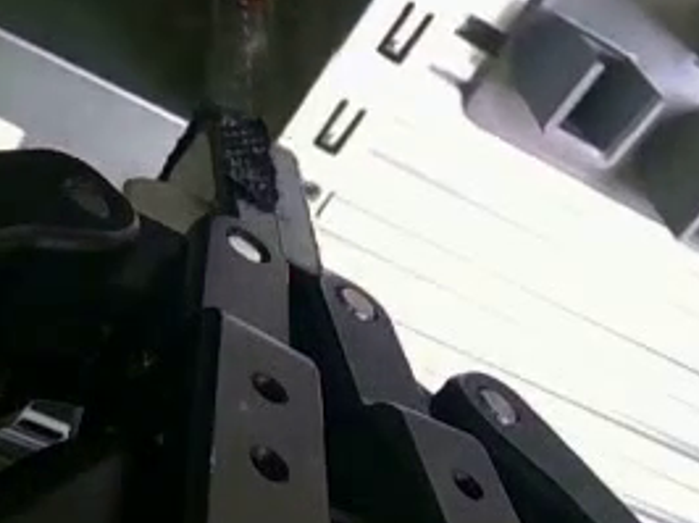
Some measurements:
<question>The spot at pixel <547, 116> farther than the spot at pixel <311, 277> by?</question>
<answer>9.0 inches</answer>
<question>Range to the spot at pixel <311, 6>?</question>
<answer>9.6 inches</answer>
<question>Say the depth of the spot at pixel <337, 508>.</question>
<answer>4.0 inches</answer>
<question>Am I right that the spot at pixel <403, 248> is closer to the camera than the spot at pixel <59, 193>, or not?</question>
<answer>no</answer>
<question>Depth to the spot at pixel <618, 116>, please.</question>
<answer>14.2 inches</answer>
